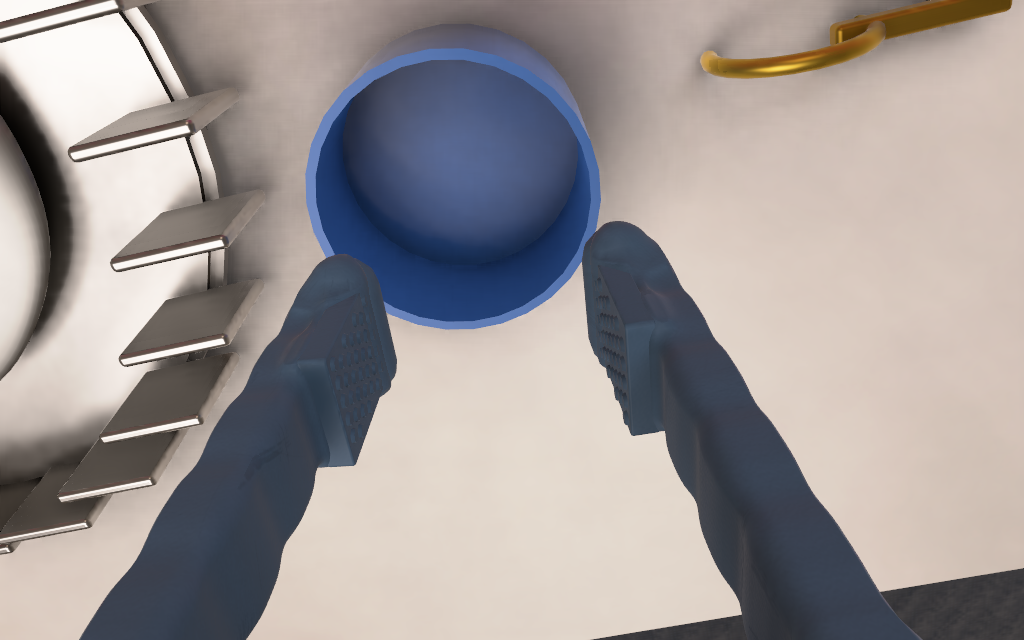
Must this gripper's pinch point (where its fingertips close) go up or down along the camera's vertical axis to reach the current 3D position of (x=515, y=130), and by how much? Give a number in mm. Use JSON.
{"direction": "up", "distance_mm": 63}

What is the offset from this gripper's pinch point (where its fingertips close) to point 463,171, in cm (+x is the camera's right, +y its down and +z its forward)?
(-1.2, -5.0, 10.0)

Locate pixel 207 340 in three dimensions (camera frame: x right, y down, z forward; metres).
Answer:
(-0.101, 0.007, 0.255)

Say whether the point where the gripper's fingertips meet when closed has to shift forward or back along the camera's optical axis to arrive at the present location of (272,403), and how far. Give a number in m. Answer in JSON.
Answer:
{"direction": "back", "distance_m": 0.045}

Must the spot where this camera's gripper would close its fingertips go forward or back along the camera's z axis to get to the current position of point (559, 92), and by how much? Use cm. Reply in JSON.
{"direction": "forward", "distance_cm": 4.7}

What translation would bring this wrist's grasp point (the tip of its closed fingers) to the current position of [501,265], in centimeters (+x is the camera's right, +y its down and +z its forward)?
(0.2, -1.7, 11.1)

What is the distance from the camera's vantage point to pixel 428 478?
0.349 metres

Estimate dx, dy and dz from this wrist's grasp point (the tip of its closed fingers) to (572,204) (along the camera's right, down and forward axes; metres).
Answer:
(0.027, -0.038, 0.094)

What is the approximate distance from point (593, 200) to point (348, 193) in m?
0.093

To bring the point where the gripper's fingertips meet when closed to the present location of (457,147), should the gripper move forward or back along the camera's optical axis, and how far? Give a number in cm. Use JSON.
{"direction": "forward", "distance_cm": 9.6}

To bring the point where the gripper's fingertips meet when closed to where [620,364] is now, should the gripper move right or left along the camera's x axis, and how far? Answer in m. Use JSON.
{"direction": "right", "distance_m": 0.026}

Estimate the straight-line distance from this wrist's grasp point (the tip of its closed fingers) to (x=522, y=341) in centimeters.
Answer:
13.9

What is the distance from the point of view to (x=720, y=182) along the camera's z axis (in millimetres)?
283

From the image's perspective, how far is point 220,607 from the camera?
10.6cm

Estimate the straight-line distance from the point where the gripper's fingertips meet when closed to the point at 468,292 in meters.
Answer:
0.098

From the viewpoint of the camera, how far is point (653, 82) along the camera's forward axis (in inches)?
10.45

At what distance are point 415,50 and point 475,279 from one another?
9.1 centimetres

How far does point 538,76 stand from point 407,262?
0.306 ft

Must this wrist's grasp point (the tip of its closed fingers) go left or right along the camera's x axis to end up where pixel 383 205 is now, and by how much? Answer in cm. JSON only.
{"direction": "left", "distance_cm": 4.1}

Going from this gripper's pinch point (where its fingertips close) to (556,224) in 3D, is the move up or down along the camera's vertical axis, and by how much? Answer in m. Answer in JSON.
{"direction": "up", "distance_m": 0.032}
